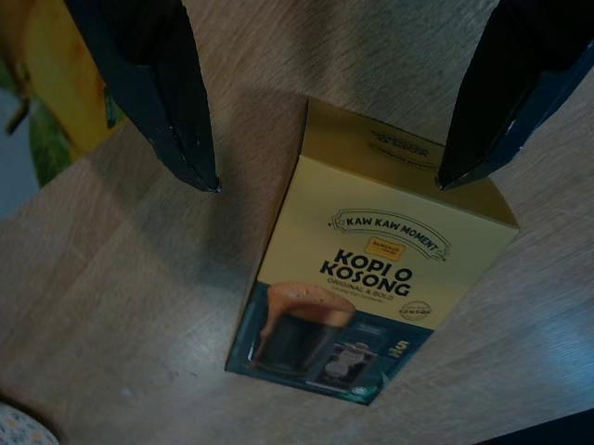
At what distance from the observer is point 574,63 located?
61mm

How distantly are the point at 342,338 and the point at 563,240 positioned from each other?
0.492ft

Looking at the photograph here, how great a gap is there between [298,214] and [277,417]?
294mm

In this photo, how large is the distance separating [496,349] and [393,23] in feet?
0.801

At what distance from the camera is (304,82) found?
0.571 feet

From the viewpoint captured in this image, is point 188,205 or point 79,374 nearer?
point 188,205

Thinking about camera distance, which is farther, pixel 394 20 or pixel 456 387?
pixel 456 387

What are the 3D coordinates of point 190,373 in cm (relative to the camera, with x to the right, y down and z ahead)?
(-9.4, 12.9, 32.4)

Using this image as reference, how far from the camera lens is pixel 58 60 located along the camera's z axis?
0.358 feet

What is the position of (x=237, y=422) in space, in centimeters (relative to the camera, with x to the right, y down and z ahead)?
(-6.0, 19.8, 37.0)

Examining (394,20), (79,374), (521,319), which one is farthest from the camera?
(79,374)

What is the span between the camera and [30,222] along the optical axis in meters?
0.236

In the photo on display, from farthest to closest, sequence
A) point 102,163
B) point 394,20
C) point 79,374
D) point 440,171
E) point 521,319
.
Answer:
point 79,374 → point 521,319 → point 102,163 → point 394,20 → point 440,171

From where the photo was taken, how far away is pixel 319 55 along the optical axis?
167mm

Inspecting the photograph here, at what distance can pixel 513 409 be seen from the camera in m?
0.325

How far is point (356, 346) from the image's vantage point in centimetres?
18.1

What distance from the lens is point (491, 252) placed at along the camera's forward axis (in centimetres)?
14.2

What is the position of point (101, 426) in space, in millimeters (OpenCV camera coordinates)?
(-213, 218, 397)

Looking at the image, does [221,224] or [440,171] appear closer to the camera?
[440,171]

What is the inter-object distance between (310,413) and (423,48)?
1.057 feet

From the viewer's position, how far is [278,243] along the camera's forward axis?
14.6 centimetres

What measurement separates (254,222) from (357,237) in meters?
0.096

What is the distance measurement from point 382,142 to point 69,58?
11.9cm
